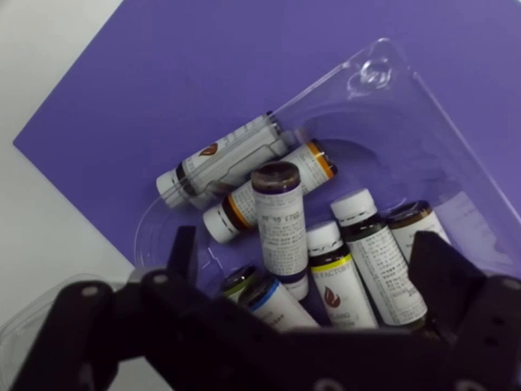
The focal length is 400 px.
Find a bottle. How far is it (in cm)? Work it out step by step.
Position in the image: (377, 257)
Edge pixels: (360, 271), (400, 253)
Span in the image = √((400 - 360)² + (271 - 253)²) = 44 px
True span ≈ 2.3 cm
Distance from the camera = focal length × true span / span in the image = 400 × 2.3 / 44 = 20.9 cm
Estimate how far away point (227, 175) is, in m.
0.222
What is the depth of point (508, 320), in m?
0.092
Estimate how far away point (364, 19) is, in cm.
22.2
